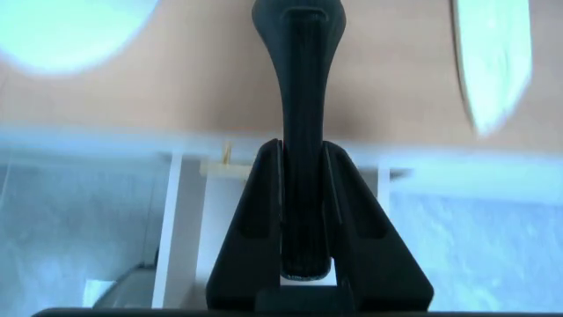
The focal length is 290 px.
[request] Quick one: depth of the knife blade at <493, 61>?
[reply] 188 millimeters
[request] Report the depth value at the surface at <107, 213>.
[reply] 962 millimeters
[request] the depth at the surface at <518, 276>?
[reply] 837 millimeters
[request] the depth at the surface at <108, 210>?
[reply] 963 millimeters
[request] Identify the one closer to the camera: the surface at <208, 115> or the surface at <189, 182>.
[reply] the surface at <208, 115>
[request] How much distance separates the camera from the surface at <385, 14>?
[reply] 204 millimeters
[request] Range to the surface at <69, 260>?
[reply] 954 millimeters
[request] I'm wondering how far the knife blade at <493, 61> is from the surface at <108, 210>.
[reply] 1084 millimeters
